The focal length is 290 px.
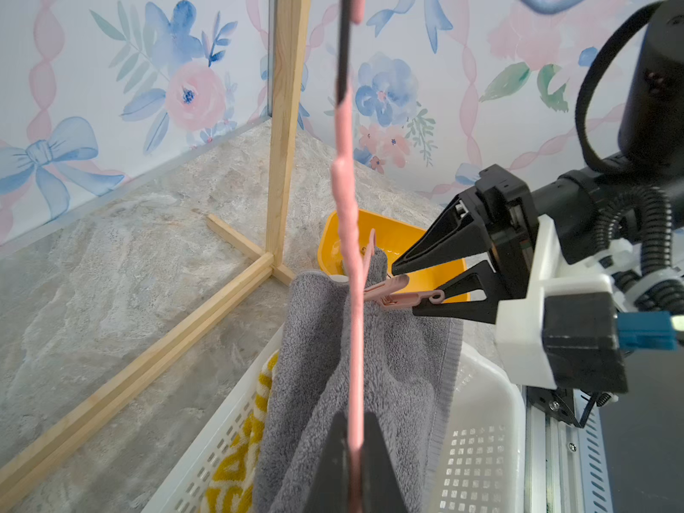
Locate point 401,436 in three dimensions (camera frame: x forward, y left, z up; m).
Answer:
(0.243, -0.052, -0.146)

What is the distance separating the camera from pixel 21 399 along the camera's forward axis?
30.6 centimetres

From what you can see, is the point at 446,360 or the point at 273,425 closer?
the point at 273,425

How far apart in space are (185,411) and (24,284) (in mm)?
263

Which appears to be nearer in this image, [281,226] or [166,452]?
[166,452]

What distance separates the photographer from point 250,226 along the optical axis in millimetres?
521

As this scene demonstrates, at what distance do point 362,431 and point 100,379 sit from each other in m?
0.380

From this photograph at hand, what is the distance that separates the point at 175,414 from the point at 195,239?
0.248 m

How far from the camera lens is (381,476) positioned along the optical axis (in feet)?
0.218

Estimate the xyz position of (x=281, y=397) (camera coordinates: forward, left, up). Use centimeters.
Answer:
(22.4, 4.6, -10.3)

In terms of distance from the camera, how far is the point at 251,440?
247 mm

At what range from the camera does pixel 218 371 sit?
1.183ft

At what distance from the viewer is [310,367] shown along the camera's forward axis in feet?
0.798

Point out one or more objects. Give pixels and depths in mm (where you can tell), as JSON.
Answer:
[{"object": "yellow-and-white striped towel", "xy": [236, 467], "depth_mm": 239}, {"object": "grey towel", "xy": [314, 355], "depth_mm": 250}, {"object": "pink hanger", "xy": [344, 199]}, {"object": "pink clothespin", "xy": [387, 293], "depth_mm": 242}]

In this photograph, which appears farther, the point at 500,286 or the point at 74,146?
the point at 74,146

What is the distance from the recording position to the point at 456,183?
2.323ft

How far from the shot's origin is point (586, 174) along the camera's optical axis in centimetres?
17.6

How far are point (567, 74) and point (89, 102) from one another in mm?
776
